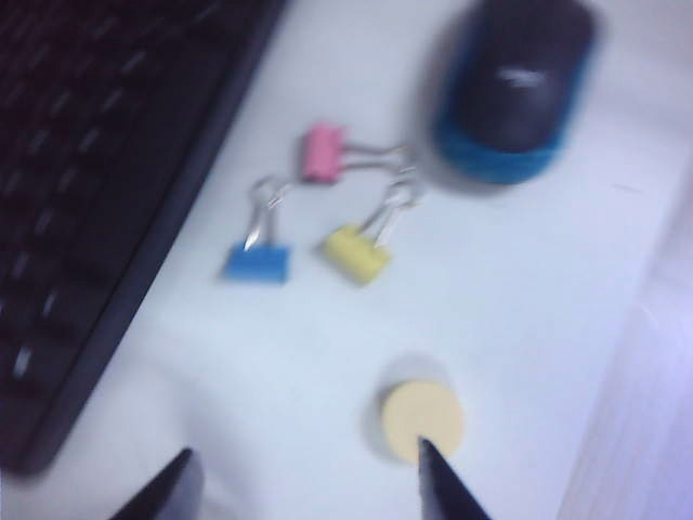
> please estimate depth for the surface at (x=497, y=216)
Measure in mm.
I'd say 219 millimetres.
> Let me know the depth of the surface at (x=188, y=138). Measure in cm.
Roughly 21.7 centimetres.
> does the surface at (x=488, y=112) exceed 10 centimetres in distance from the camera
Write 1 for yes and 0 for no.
1
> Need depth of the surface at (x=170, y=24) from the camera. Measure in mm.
I'd say 220 millimetres.
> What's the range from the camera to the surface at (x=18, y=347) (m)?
0.197 metres from the camera.
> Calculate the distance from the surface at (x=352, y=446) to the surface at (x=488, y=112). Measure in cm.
It comes to 14.6 centimetres.
